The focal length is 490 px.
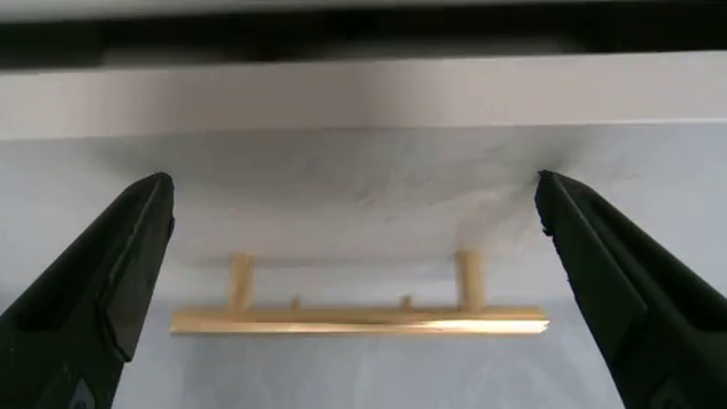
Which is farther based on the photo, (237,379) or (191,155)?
(237,379)

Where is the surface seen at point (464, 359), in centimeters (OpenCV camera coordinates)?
(12.7, 19.8, 63.3)

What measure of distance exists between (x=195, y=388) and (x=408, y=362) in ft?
0.93

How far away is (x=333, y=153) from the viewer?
132 millimetres

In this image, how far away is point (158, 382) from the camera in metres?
0.63

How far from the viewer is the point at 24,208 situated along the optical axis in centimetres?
15.9

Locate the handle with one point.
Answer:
[359, 320]

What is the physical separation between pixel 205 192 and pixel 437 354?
21.26 inches

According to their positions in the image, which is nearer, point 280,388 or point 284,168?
point 284,168

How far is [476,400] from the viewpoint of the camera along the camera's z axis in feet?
2.03

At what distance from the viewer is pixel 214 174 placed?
0.14 meters

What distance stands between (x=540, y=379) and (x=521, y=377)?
0.92 inches

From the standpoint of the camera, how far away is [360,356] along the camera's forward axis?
0.64 meters

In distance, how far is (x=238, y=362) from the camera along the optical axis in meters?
0.63

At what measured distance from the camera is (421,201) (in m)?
0.17

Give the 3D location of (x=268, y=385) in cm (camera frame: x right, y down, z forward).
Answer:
(-12.6, 23.8, 62.5)

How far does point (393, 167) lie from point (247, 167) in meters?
0.04
